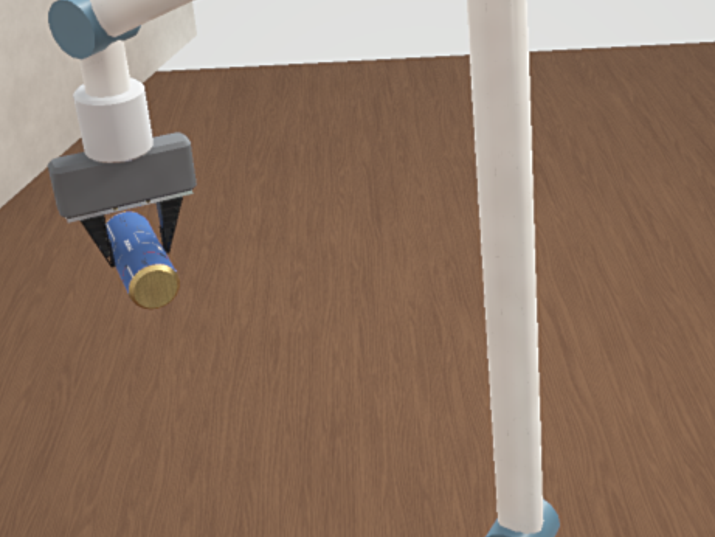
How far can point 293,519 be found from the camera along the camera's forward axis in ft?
8.008

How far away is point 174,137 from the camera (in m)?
1.068

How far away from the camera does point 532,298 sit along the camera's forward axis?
856 mm

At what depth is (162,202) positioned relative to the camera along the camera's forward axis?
3.555ft

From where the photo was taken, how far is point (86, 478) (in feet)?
8.558

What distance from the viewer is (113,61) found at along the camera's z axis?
0.980 m

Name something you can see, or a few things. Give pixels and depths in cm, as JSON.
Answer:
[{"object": "can", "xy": [141, 261], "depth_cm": 106.5}]

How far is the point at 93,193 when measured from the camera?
104.2 centimetres
